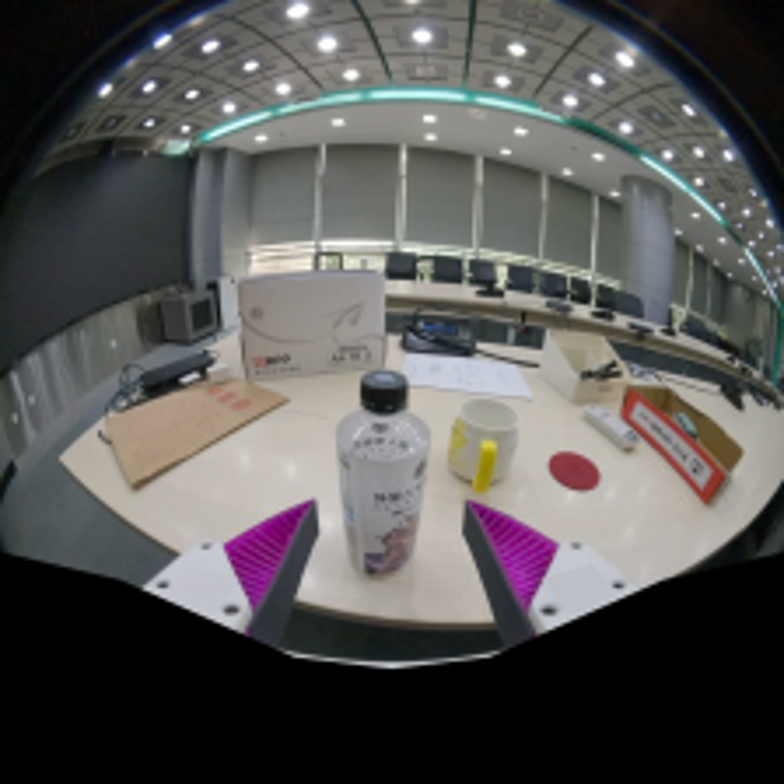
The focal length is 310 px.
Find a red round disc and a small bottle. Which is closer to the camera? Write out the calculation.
Red round disc: at (568, 470), depth ≈ 38.9 cm
Small bottle: at (383, 449), depth ≈ 18.8 cm
Depths: 18.8 < 38.9
Closer: small bottle
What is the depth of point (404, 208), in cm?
446.5
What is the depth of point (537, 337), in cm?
223.3
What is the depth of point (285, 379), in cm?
63.5
